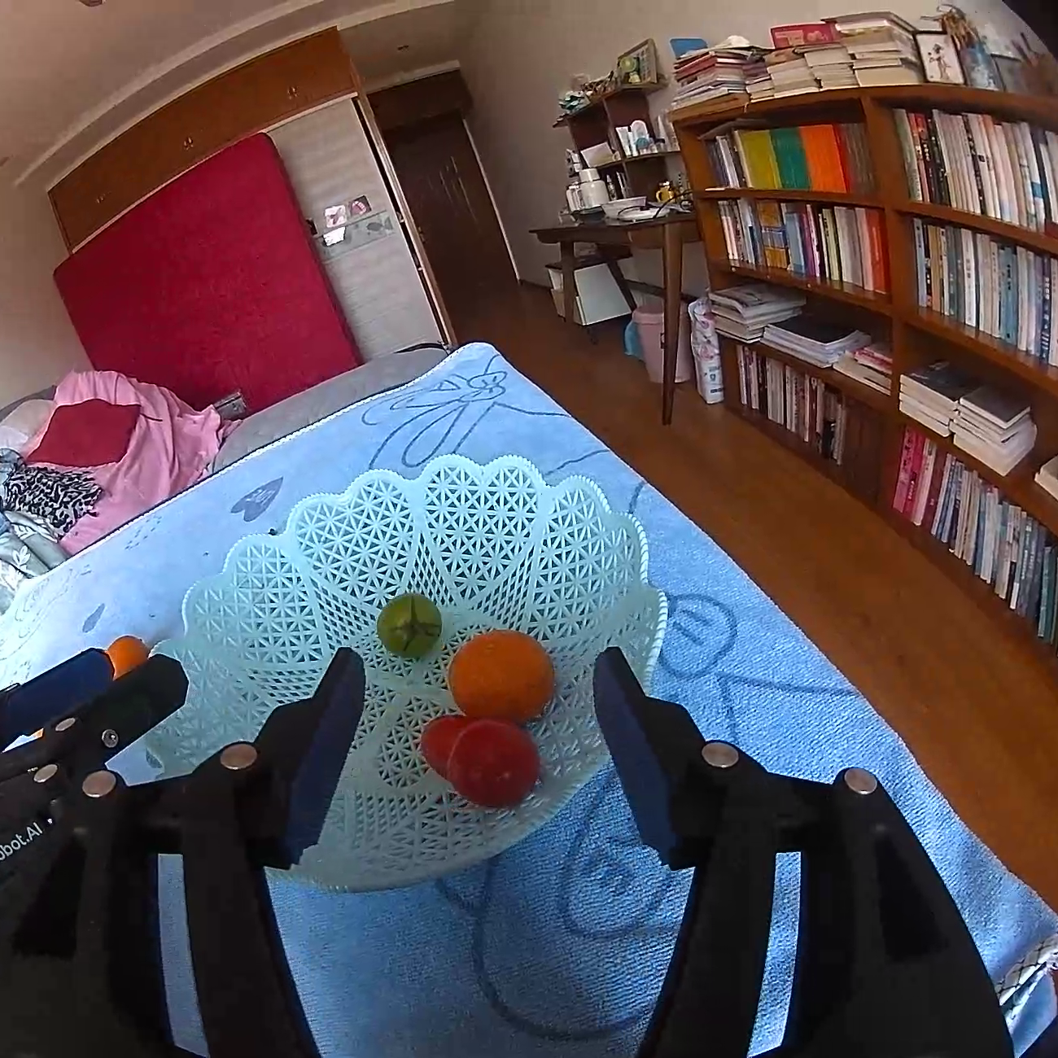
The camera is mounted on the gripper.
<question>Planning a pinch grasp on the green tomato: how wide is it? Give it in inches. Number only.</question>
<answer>1.1</answer>
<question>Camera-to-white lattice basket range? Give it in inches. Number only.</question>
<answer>9.8</answer>
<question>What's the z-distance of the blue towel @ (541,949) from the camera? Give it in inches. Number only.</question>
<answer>4.4</answer>
